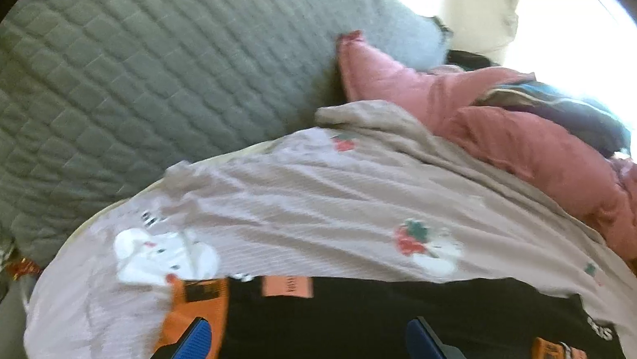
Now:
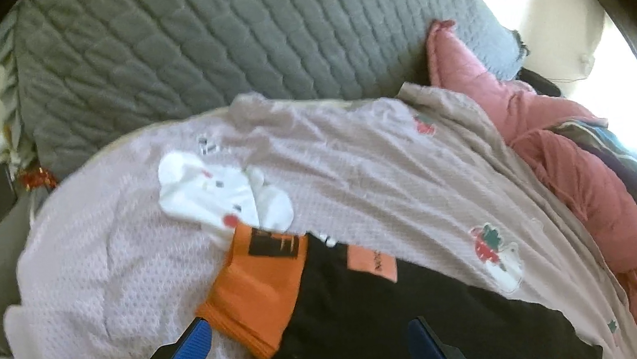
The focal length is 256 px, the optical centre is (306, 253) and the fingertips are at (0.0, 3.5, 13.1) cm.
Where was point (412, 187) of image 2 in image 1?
[328, 208]
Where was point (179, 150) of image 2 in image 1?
[127, 228]
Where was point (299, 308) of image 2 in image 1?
[226, 335]
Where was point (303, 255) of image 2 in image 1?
[225, 294]
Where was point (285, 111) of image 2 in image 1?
[206, 172]
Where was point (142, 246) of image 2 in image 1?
[111, 310]
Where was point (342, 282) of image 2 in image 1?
[261, 308]
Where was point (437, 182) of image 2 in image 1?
[354, 196]
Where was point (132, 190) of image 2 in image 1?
[97, 268]
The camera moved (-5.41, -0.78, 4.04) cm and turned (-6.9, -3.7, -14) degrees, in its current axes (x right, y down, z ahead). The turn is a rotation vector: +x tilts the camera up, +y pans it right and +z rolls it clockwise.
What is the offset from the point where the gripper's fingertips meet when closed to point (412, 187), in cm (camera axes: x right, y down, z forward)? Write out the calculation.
In image 1: (328, 208)
Lens distortion: too large to triangulate
Depth by eye ≈ 25.7 cm
Right of the camera ≈ 11.6 cm
Down from the camera ≈ -7.2 cm
From the fingertips = (right, down, depth) - fingertips = (11.6, -7.2, 25.7) - (0.0, 3.5, 13.1) = (11.6, -10.7, 12.6) cm
Between the fingers? no
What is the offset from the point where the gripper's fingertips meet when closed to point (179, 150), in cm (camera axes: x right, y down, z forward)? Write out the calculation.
In image 1: (127, 228)
Lens distortion: too large to triangulate
Depth by eye ≈ 20.8 cm
Right of the camera ≈ -12.1 cm
Down from the camera ≈ -9.7 cm
From the fingertips = (right, down, depth) - fingertips = (-12.1, -9.7, 20.8) - (0.0, 3.5, 13.1) = (-12.1, -13.2, 7.7) cm
Between the fingers? no
